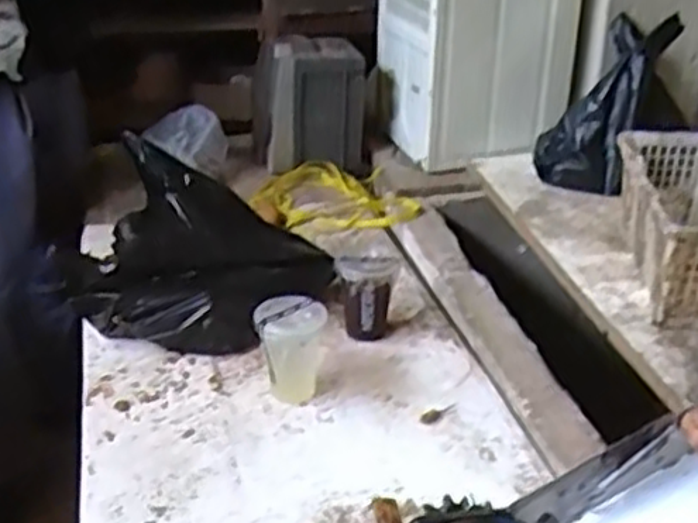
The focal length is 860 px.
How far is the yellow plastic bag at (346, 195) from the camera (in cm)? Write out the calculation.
Edge pixels: (255, 212), (416, 199)
Physical size ≈ 31.6 cm
Size in pixels = sqrt((416 - 255)^2 + (212 - 199)^2) = 162 px
Depth = focal length * physical size / size in pixels = 860 * 31.6 / 162 = 167.8 cm
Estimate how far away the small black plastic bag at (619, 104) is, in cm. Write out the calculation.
Edge pixels: (677, 12), (565, 189)
Physical size ≈ 37.9 cm
Size in pixels = sqrt((677 - 565)^2 + (189 - 12)^2) = 209 px
Depth = focal length * physical size / size in pixels = 860 * 37.9 / 209 = 156.0 cm
